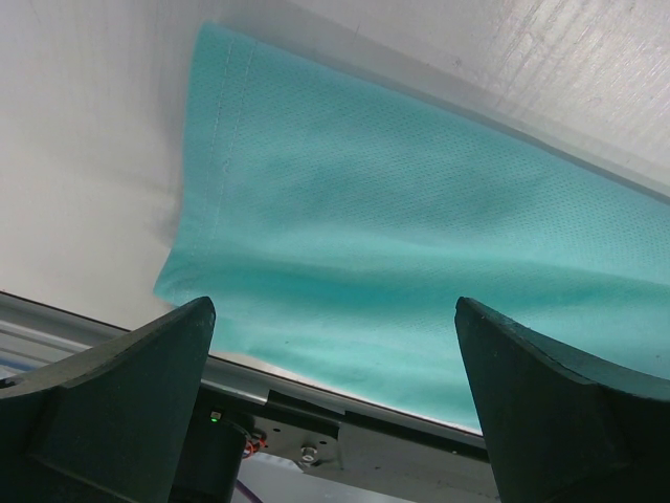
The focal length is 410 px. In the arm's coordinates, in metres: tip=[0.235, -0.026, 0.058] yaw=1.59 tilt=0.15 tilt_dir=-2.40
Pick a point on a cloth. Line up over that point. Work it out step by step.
Cloth: at (398, 241)
Going straight down, the gripper lands at: (342, 236)
Error right in the image: about 0.024 m
Error up in the image: about -0.002 m
Image right, in the arm's axes = (cos(yaw), sin(yaw)) = (cos(1.59), sin(1.59)) = (-0.019, 1.000)
Image up, in the arm's axes = (-sin(yaw), cos(yaw)) = (-1.000, -0.019)
Move = error right * image right + error up * image up = 0.024 * (-0.019, 1.000) + (-0.002) * (-1.000, -0.019) = (0.002, 0.024) m
Goal = tip + move = (0.235, -0.026) + (0.002, 0.024) = (0.237, -0.002) m
Length of the move = sqrt(0.002^2 + 0.024^2) = 0.024 m
Already lined up (within 0.02 m)? 0.024 >= 0.02, so no
